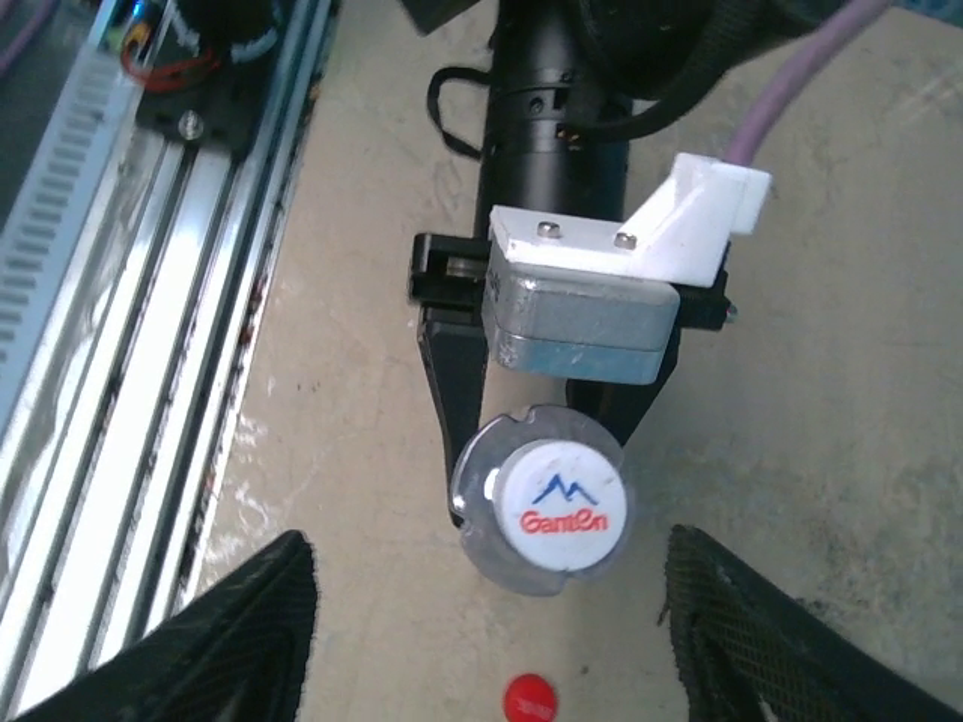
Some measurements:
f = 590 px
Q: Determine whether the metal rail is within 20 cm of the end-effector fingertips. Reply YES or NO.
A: NO
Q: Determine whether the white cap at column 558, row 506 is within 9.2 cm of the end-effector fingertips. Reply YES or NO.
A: YES
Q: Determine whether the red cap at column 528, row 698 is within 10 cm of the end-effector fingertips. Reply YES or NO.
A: NO
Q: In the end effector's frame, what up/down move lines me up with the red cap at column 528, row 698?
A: 25.6 cm down
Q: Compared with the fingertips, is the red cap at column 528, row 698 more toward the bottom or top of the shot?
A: bottom
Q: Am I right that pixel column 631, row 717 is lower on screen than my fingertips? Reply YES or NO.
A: YES
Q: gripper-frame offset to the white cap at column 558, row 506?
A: 1.7 cm to the right / 2.5 cm down / 4.0 cm forward
